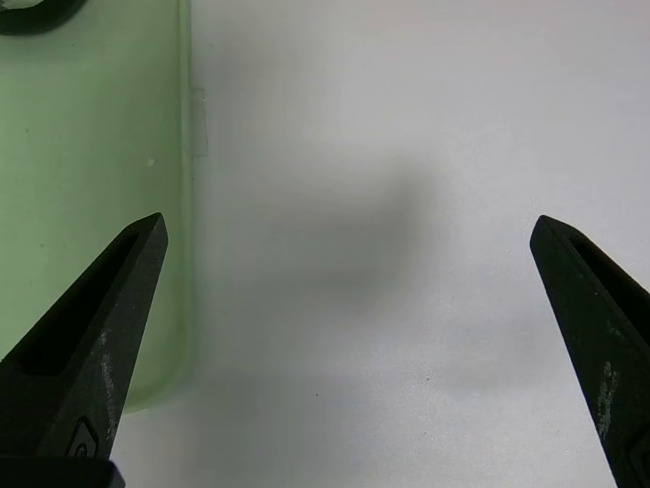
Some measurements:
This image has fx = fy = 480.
estimated depth of the surface at 109,175	21 cm
the surface at 380,352 depth from viewpoint	21 cm
the surface at 109,175 / the surface at 388,32 distance	14 cm
viewer distance to the surface at 627,70	21 cm
the surface at 12,307 depth (from camera)	21 cm
lens-to-surface at 515,297 distance	21 cm
